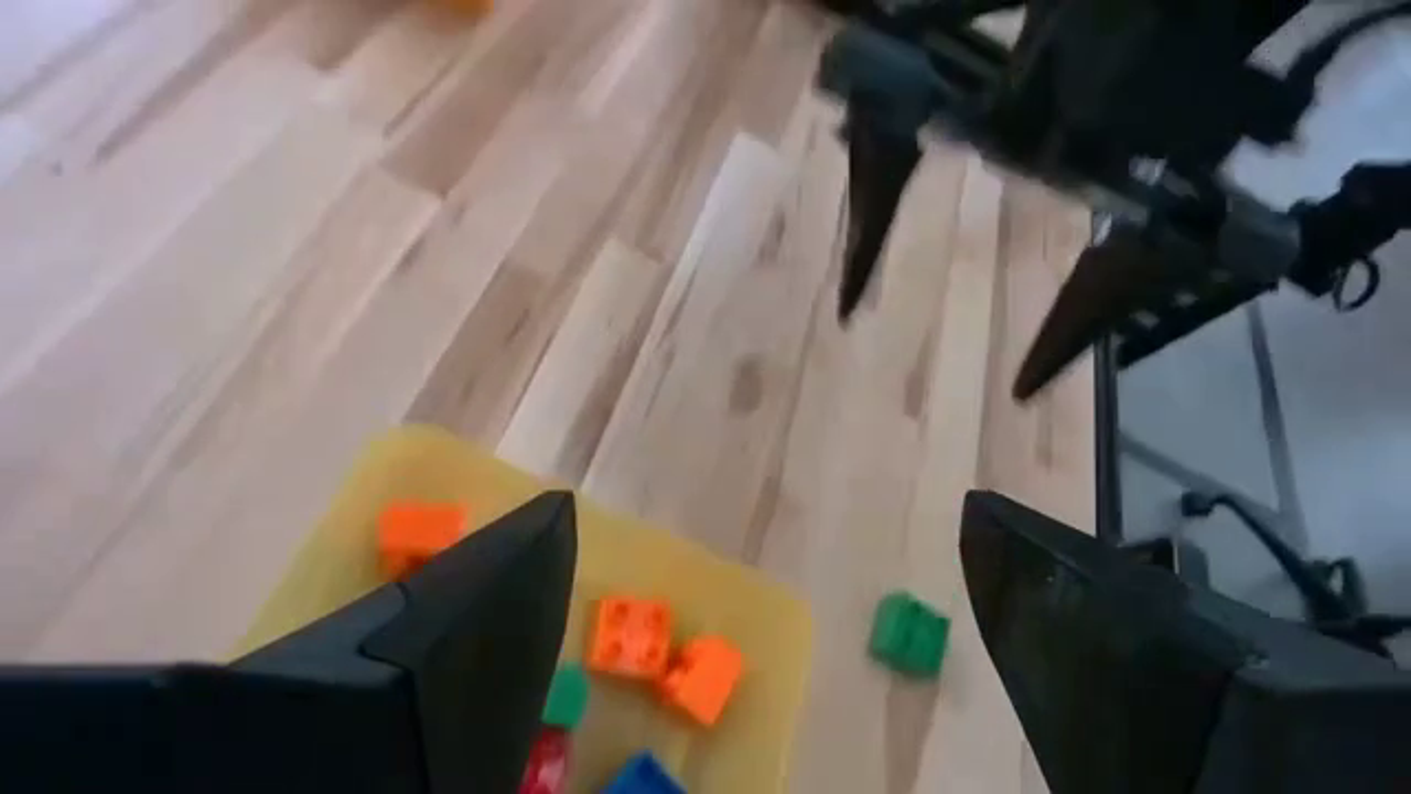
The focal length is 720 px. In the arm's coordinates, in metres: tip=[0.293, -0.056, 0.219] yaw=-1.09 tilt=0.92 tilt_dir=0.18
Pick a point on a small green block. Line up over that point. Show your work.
Small green block: at (565, 704)
Spot straight below the gripper: (541, 705)
Error right in the image: about 0.006 m
Error up in the image: about -0.002 m
Image right, in the arm's axes = (cos(yaw), sin(yaw)) = (cos(-1.09), sin(-1.09)) = (0.462, -0.887)
Image up, in the arm's axes = (-sin(yaw), cos(yaw)) = (0.887, 0.462)
Move = error right * image right + error up * image up = 0.006 * (0.462, -0.887) + (-0.002) * (0.887, 0.462) = (0.001, -0.006) m
Goal = tip + move = (0.293, -0.056) + (0.001, -0.006) = (0.294, -0.062) m
Distance to move = sqrt(0.001^2 + (-0.006)^2) = 0.006 m
Lined up before the move (within 0.02 m)? 0.006 < 0.02, so yes
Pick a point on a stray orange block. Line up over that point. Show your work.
Stray orange block: at (697, 684)
Spot straight below the gripper: (541, 705)
Error right in the image: about 0.059 m
Error up in the image: about 0.007 m
Image right, in the arm's axes = (cos(yaw), sin(yaw)) = (cos(-1.09), sin(-1.09)) = (0.462, -0.887)
Image up, in the arm's axes = (-sin(yaw), cos(yaw)) = (0.887, 0.462)
Move = error right * image right + error up * image up = 0.059 * (0.462, -0.887) + 0.007 * (0.887, 0.462) = (0.033, -0.049) m
Goal = tip + move = (0.293, -0.056) + (0.033, -0.049) = (0.326, -0.105) m
Distance to move = sqrt(0.033^2 + (-0.049)^2) = 0.059 m
Lined up before the move (within 0.02 m)? 0.059 >= 0.02, so no
